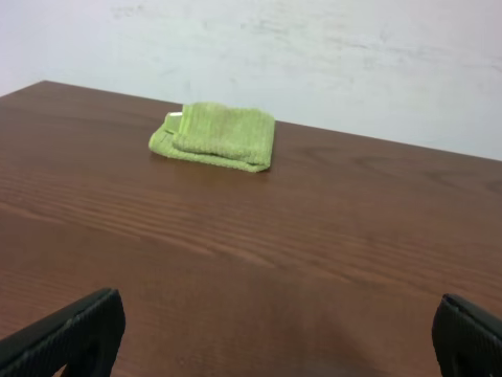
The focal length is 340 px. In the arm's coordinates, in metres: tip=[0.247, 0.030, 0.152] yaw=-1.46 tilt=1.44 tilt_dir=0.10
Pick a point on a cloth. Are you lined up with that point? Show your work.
Cloth: pixel (219, 135)
Going straight down, the gripper lands: below the image
Gap right in the image ≈ -0.066 m
Gap up in the image ≈ 0.381 m
Image right, in the arm's axes = (cos(yaw), sin(yaw)) = (cos(-1.46), sin(-1.46)) = (0.111, -0.994)
Image up, in the arm's axes = (-sin(yaw), cos(yaw)) = (0.994, 0.111)
Move = gap right * image right + gap up * image up = -0.066 * (0.111, -0.994) + 0.381 * (0.994, 0.111) = (0.371, 0.108) m
New position = tip + move = (0.247, 0.030) + (0.371, 0.108) = (0.618, 0.138) m
Length of the move = sqrt(0.371^2 + 0.108^2) = 0.386 m
Lined up (within 0.02 m)? 0.386 >= 0.02, so no
